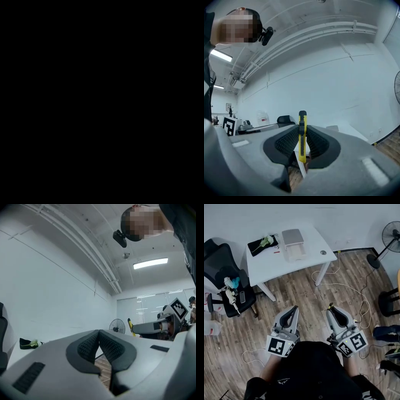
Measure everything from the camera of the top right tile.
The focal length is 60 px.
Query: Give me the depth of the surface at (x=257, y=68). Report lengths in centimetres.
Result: about 160.7 cm
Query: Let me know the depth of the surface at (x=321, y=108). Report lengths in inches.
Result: about 42.9 in
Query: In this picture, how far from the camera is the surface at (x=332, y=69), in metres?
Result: about 1.087 m
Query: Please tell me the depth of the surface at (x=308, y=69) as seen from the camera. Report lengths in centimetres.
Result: about 130.4 cm
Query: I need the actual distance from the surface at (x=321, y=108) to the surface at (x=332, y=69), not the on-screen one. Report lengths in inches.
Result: about 34.7 in
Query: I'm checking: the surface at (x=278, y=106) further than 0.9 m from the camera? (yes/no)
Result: yes
